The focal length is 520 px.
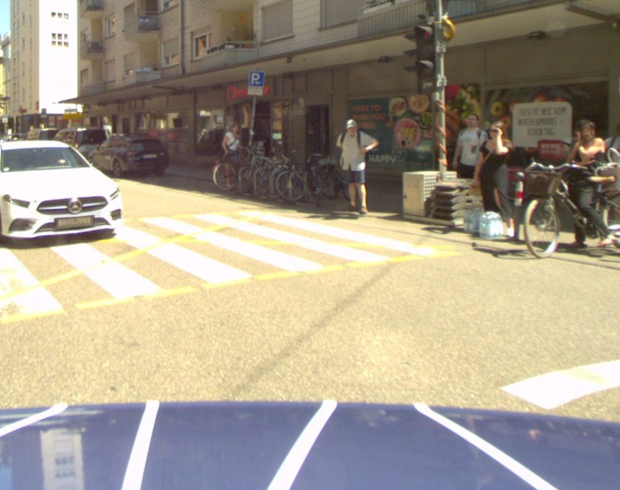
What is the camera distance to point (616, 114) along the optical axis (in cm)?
1126

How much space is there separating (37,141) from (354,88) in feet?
60.1

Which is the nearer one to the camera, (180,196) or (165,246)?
(165,246)

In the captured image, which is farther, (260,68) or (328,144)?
(328,144)

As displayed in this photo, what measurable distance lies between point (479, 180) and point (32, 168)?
773 cm

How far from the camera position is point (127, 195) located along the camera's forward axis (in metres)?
13.2

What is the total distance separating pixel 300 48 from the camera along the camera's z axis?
1631cm

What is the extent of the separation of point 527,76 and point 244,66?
7.55 m

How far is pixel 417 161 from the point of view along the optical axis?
14.5 meters

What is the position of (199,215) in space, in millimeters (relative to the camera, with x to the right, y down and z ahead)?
(-2305, -545, 10735)

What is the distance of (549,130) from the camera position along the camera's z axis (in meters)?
12.1

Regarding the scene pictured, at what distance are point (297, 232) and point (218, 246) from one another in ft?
6.24

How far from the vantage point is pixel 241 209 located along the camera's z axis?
11.9 metres

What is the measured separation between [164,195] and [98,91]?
19.4 m

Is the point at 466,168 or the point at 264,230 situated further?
the point at 466,168

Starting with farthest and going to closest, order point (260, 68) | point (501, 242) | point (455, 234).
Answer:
point (260, 68)
point (455, 234)
point (501, 242)

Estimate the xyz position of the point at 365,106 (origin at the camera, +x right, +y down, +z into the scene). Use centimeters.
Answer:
(143, -389, 1534)

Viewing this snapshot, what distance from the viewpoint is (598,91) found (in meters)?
11.4

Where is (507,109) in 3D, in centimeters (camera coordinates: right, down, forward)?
(401, -299, 1266)

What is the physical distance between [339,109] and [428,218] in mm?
7755

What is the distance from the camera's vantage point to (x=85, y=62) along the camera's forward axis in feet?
104

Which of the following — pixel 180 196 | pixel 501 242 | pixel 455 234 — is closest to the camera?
pixel 501 242

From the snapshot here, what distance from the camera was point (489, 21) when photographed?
34.0 ft
